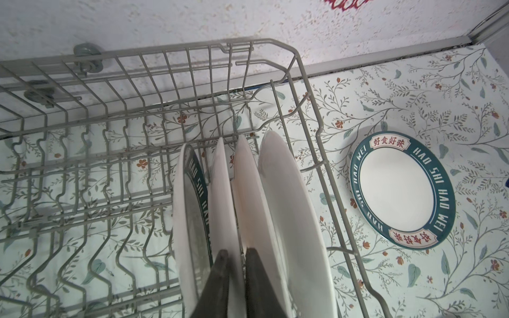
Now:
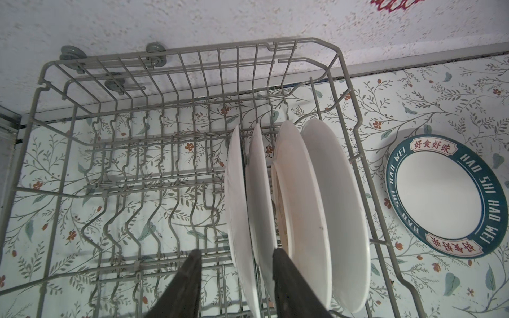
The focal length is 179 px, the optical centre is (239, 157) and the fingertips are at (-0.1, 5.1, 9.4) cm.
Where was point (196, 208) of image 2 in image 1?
[153, 235]
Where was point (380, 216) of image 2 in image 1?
[345, 219]
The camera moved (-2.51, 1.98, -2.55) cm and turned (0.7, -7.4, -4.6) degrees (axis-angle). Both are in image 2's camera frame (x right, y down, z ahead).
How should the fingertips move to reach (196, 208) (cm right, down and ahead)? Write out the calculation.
Same point in image 1: (153, 235)
Lens distortion: small
With the camera's turn undone = (153, 235) rotated by (-0.7, 7.4, 4.6) degrees = (174, 227)
Shift in x = 174 - 196 = -22 px
Pixels from centre = 174 - 239 = -65 px
Depth = (focal length · move right - pixels from centre · move ahead) / shift = (179 · (-2.51) - (-65) · (-2.55)) / (-22) = (-449.29 - 165.75) / (-22) = -615.04 / (-22) = 28.0 cm
Right of the camera ≈ -6.8 cm
Down from the camera ≈ 7.5 cm
From the fingertips = (right, down, depth) - fingertips = (-6.8, 7.5, 28.0) - (-0.1, 5.1, 9.4) = (-6.7, 2.4, 18.6) cm
Is that point where the fingertips would close? no
